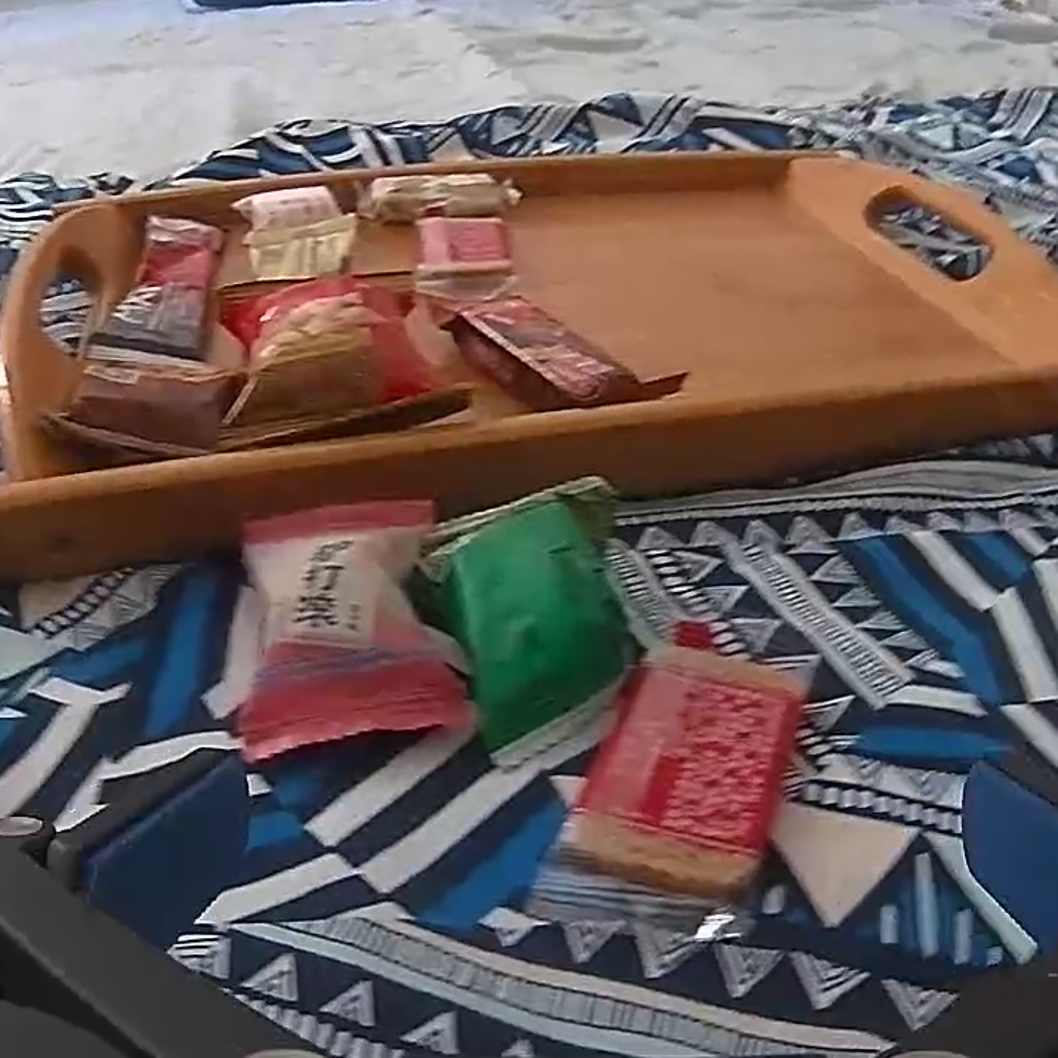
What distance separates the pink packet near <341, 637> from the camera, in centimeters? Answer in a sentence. From where the picture was taken, the pink packet near <341, 637> is about 21.8 cm away.
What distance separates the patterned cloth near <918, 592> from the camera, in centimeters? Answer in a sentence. From where the picture was taken, the patterned cloth near <918, 592> is about 26.7 cm away.
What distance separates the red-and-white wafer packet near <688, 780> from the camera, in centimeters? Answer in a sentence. From where the picture was taken, the red-and-white wafer packet near <688, 780> is about 20.5 cm away.
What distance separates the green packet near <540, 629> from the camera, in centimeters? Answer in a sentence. From where the picture was taken, the green packet near <540, 629> is about 22.5 cm away.
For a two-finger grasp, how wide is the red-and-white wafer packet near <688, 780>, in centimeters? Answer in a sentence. The width of the red-and-white wafer packet near <688, 780> is 3.7 cm.
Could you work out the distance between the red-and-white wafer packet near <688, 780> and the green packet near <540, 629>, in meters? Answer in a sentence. From the red-and-white wafer packet near <688, 780> to the green packet near <540, 629> it is 0.045 m.
